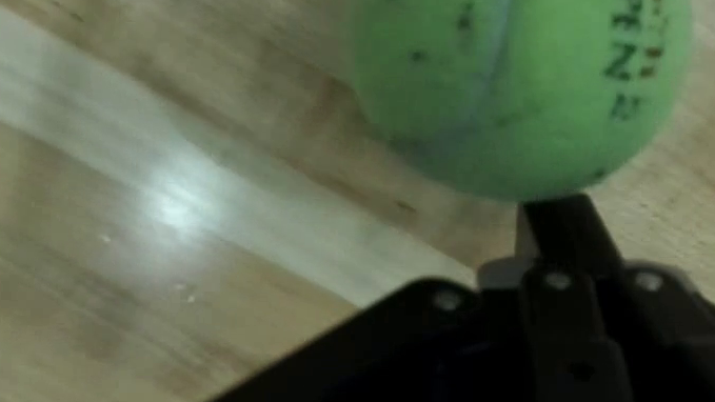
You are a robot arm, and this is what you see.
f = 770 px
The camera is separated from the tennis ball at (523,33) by 12.0 cm.
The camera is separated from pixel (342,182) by 20.2 cm.
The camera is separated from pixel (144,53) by 18.9 cm.
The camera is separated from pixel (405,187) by 20.1 cm.
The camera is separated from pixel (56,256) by 21.4 cm.
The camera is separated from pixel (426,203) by 20.3 cm.
